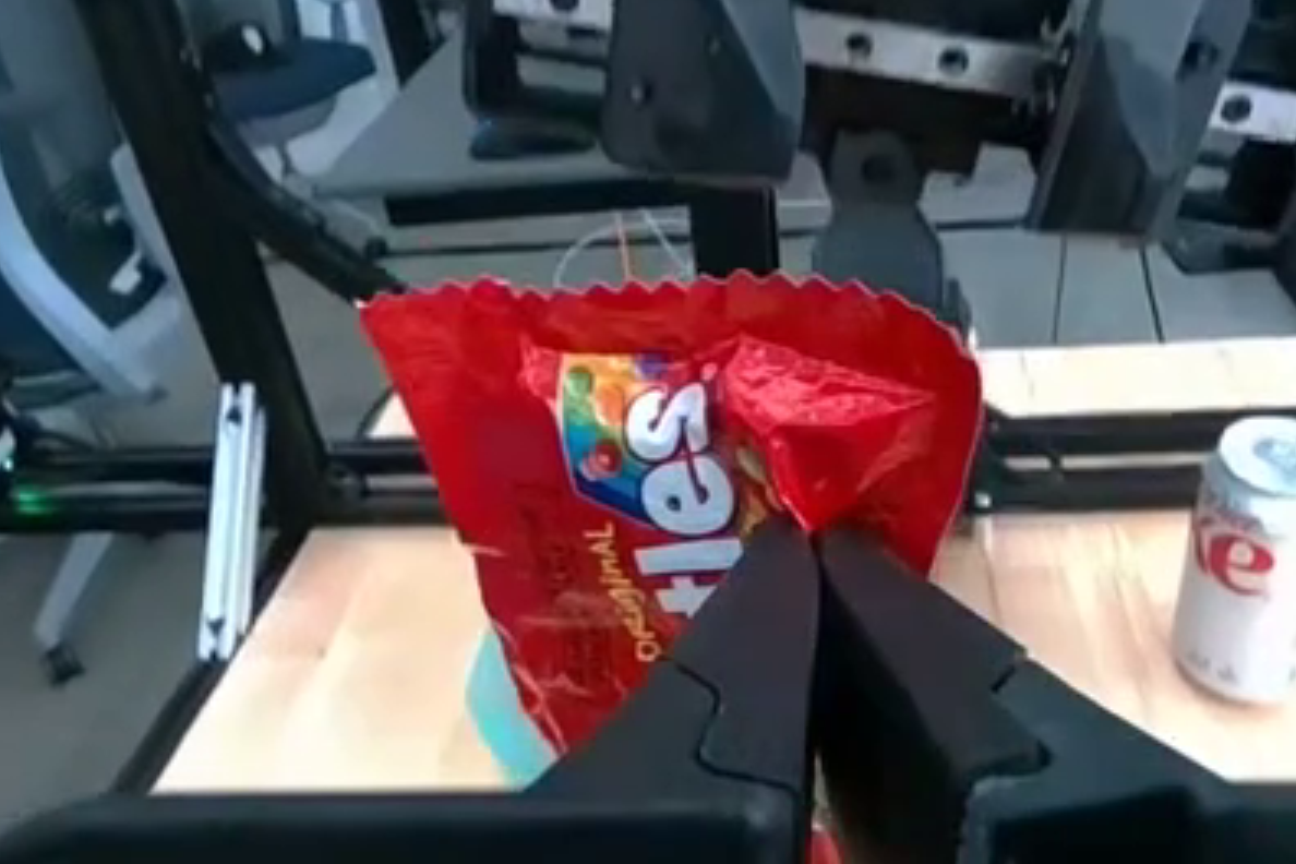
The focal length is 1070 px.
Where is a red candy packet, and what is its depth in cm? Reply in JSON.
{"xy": [646, 414], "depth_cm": 11.5}
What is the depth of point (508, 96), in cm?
23.1
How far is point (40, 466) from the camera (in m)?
0.72
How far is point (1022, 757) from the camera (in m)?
0.06
